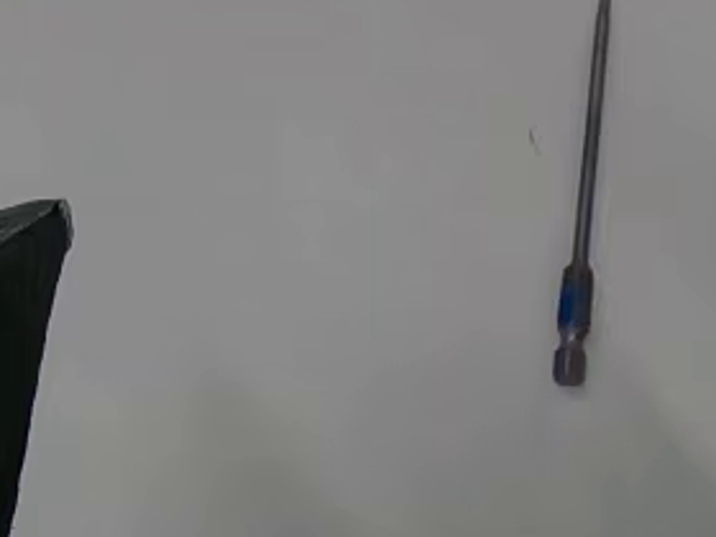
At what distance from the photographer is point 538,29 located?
0.734ft

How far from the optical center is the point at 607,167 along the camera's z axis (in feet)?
0.699

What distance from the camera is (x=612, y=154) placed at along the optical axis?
0.215 m

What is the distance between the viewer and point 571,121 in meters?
0.216

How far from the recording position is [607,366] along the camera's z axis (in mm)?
196

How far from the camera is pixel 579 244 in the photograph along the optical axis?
202 mm

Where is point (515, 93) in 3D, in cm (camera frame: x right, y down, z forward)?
(3.3, -3.7, 21.7)

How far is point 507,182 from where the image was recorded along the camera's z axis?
20.8 centimetres

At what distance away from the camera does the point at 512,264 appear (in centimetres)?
20.2

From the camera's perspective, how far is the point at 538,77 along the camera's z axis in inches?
8.63

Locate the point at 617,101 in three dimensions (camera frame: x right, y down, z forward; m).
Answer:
(0.056, -0.036, 0.221)
